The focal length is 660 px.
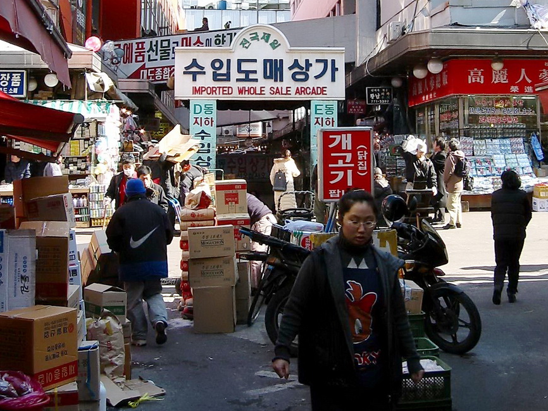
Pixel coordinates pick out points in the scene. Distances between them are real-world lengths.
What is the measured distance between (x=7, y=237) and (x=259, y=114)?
98.6ft

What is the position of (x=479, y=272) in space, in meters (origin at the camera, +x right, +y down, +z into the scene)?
(3.20, 1.05, 10.39)

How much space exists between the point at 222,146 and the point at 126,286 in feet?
115

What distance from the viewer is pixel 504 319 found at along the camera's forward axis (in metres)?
7.75

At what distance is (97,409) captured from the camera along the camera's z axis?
4.35 m

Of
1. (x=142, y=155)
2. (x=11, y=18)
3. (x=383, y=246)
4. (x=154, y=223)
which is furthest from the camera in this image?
(x=142, y=155)

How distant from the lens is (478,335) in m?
6.23

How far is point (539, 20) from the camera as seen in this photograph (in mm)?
18007

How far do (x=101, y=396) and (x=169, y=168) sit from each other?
9.83 m

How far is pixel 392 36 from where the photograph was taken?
2142 cm

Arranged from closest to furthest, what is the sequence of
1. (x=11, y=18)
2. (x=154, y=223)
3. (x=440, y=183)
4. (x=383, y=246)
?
1. (x=11, y=18)
2. (x=383, y=246)
3. (x=154, y=223)
4. (x=440, y=183)

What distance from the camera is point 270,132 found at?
38.6 metres

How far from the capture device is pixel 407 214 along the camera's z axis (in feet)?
19.7

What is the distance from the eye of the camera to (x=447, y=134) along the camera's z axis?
19797 mm

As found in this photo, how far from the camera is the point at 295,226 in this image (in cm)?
701

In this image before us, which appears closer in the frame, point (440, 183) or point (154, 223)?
point (154, 223)

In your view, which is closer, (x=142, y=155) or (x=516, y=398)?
(x=516, y=398)

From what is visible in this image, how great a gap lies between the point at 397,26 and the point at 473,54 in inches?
125

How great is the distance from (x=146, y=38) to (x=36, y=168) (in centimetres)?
1216

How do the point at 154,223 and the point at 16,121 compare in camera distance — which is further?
the point at 154,223

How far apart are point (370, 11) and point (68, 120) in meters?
22.0

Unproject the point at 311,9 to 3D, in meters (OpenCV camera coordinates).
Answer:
(2.38, -12.60, 42.71)

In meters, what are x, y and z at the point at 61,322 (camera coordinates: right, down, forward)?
(-1.34, 0.73, 4.16)
